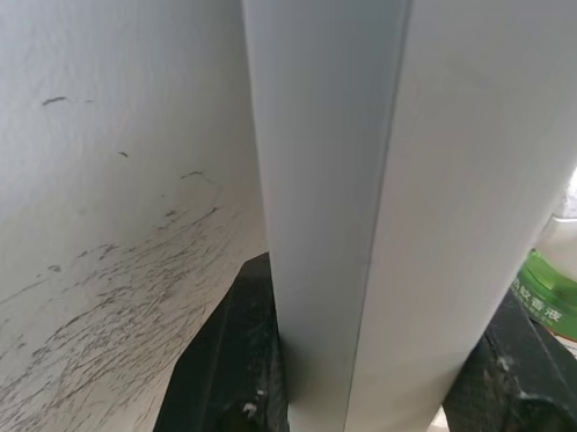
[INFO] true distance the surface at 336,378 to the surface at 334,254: 23 mm
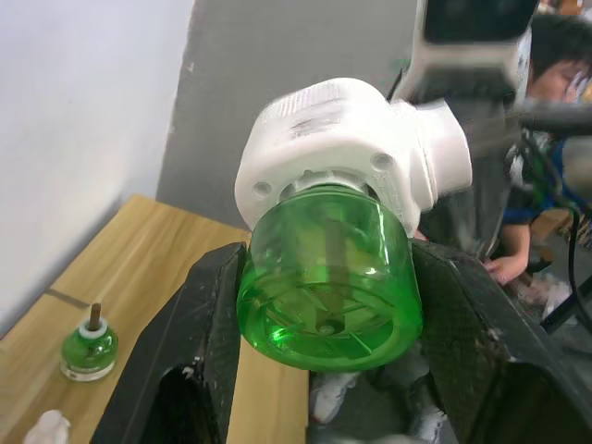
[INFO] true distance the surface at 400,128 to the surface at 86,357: 327 mm
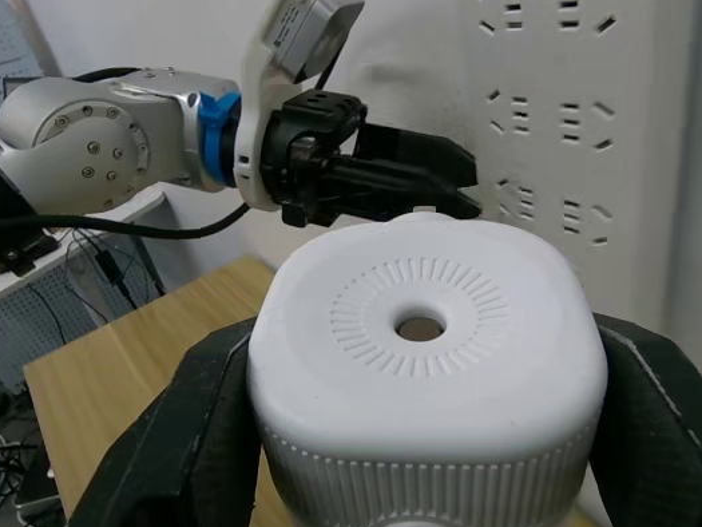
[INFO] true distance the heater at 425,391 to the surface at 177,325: 664 mm
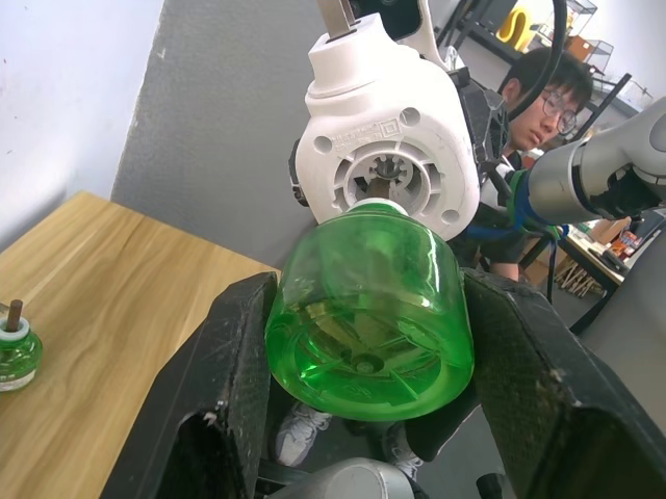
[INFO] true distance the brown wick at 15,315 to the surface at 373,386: 320 mm
